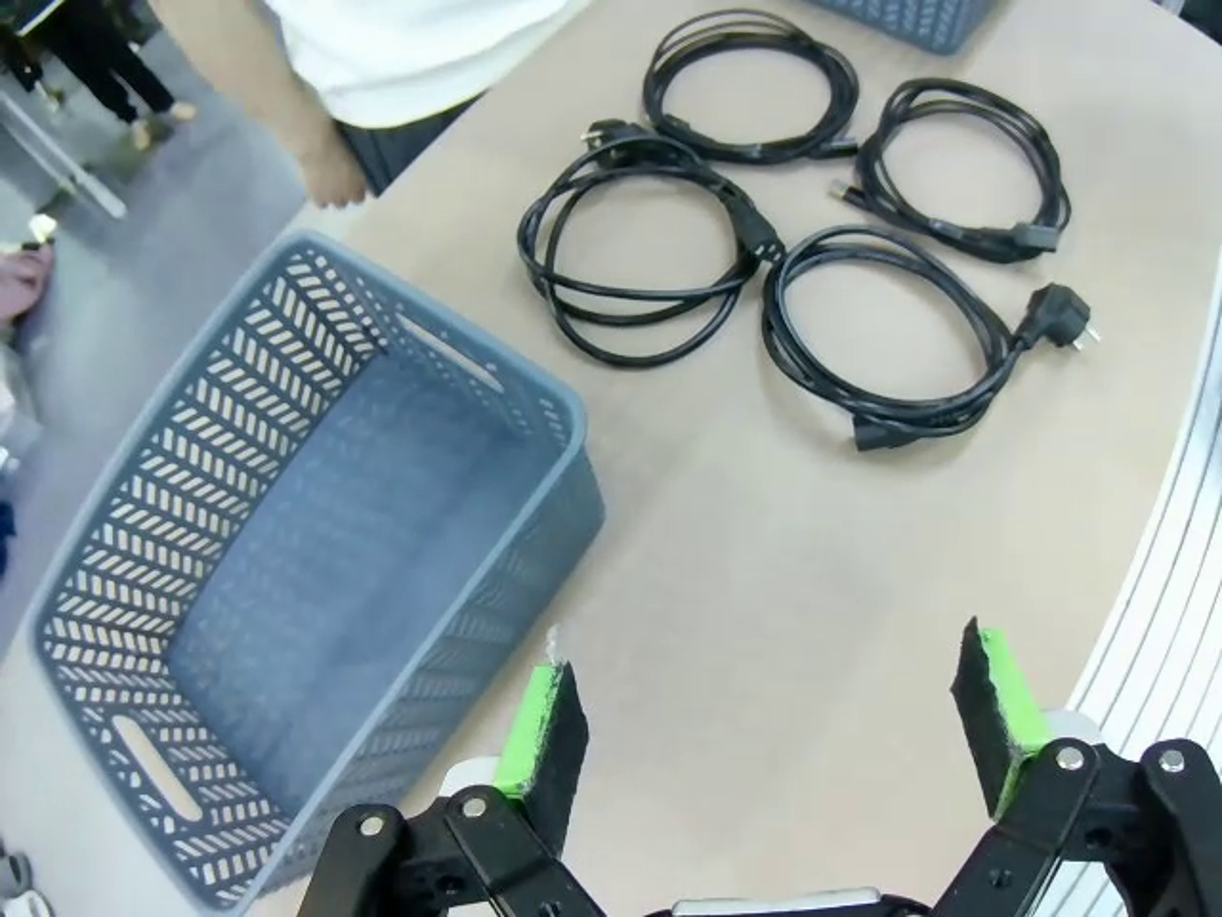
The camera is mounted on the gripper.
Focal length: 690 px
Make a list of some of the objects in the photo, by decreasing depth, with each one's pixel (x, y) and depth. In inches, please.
coiled black power cable: [703, 35], 20.1 in
coiled black power cable: [617, 149], 18.0 in
coiled black power cable: [915, 98], 17.5 in
blue-gray plastic basket: [350, 503], 16.6 in
coiled black power cable: [1054, 314], 14.3 in

